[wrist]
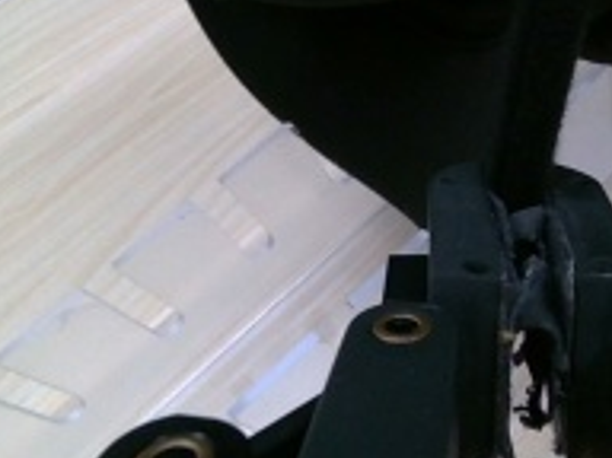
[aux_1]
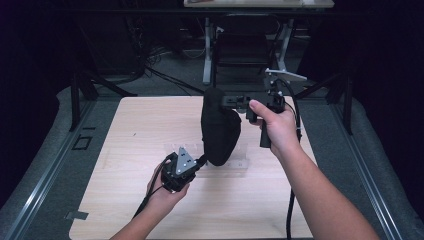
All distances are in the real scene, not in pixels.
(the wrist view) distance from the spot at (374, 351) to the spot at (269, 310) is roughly 7.9 inches
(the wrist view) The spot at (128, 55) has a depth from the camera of 15.6 inches.
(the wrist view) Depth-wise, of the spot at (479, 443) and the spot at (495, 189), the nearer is the spot at (479, 443).
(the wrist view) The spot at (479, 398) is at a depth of 3.1 inches.
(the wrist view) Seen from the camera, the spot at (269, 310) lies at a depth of 10.6 inches.
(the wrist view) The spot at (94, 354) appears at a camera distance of 9.1 inches.
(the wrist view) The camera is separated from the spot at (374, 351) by 2.7 inches.
